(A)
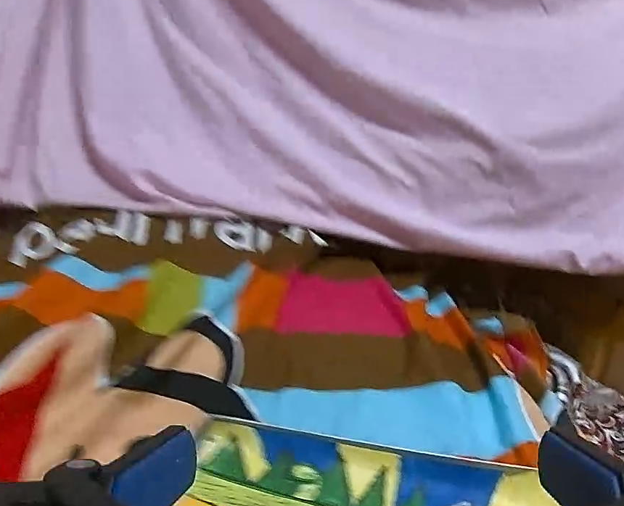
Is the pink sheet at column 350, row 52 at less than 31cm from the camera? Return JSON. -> {"value": false}
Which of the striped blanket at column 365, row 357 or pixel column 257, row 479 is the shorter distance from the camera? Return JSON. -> {"value": "pixel column 257, row 479"}
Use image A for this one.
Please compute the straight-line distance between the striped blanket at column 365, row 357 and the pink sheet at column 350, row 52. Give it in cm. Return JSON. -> {"value_cm": 39.8}
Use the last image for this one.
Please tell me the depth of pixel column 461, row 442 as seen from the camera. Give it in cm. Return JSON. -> {"value_cm": 48.2}
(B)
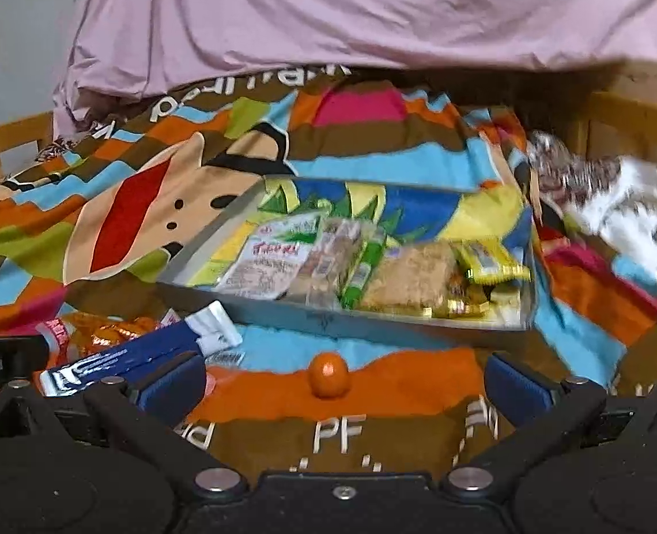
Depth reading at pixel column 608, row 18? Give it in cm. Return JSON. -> {"value_cm": 51.3}
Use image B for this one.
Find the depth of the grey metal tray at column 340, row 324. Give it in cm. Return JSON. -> {"value_cm": 34.9}
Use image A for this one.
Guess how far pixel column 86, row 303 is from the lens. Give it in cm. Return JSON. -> {"value_cm": 50.2}
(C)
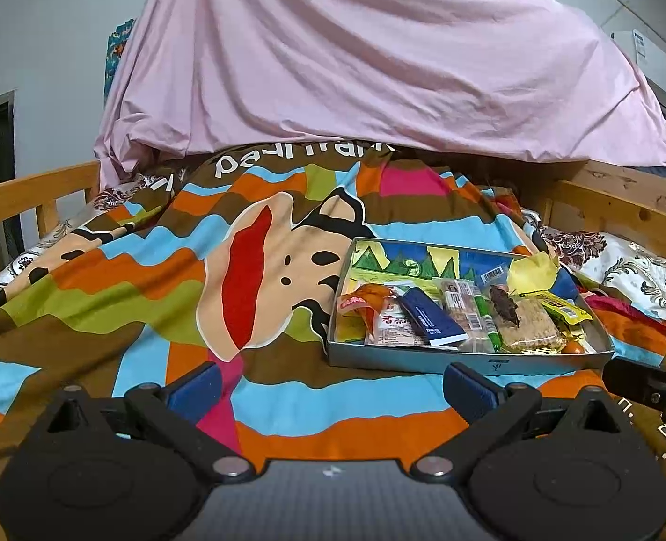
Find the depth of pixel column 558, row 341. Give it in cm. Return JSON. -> {"value_cm": 34.1}
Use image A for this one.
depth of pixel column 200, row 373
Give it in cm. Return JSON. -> {"value_cm": 49.5}
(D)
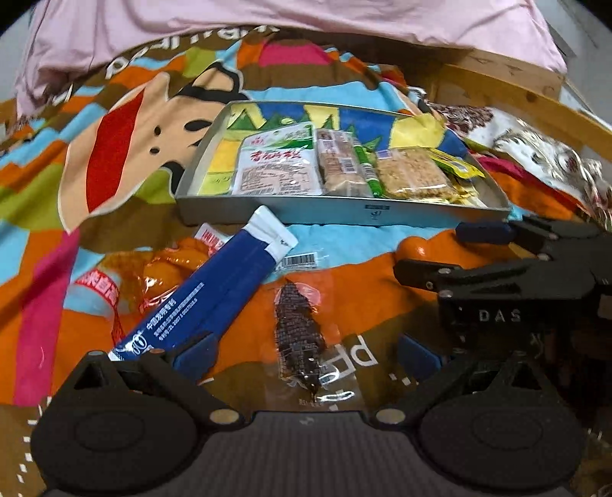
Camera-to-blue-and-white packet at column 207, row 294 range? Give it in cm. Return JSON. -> {"value_cm": 16.3}
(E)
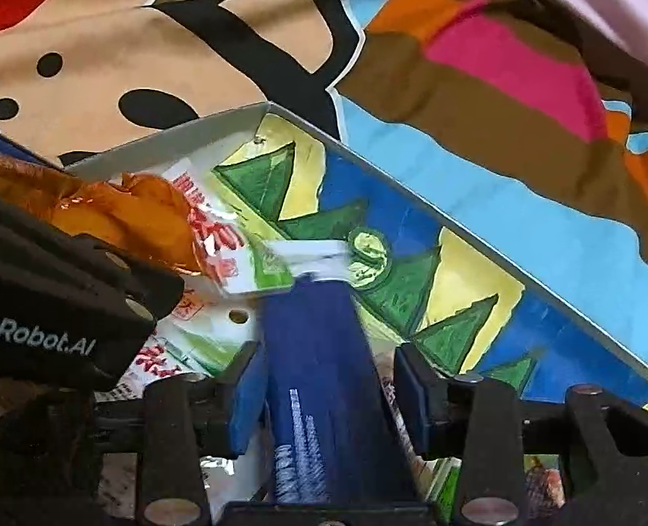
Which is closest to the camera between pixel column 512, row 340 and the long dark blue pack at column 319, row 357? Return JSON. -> {"value": "long dark blue pack at column 319, row 357"}
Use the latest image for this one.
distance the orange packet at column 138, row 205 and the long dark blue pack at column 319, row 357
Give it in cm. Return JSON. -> {"value_cm": 7.5}
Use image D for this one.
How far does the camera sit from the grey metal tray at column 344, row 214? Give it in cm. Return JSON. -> {"value_cm": 25.5}
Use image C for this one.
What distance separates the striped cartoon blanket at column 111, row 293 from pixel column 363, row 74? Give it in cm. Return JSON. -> {"value_cm": 69.8}
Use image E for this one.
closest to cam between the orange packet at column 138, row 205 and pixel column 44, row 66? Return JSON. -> {"value": "orange packet at column 138, row 205"}
